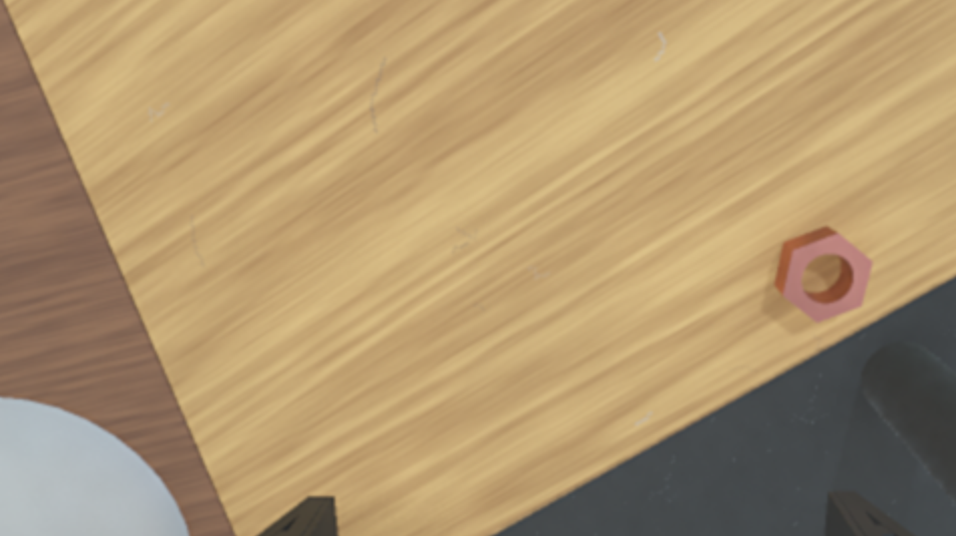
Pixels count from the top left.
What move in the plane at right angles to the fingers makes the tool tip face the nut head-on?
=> 6.3 centimetres to the right and 4.2 centimetres up.
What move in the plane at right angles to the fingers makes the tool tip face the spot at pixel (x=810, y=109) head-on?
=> 5.4 centimetres to the right and 8.4 centimetres up.
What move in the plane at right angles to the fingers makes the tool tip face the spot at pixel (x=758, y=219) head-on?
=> 4.3 centimetres to the right and 5.8 centimetres up.
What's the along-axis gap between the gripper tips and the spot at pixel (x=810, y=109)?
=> Around 3.9 centimetres to go.
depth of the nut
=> I'd say 19.2 centimetres.
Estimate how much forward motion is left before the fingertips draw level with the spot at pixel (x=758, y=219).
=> Close to 4.0 centimetres.
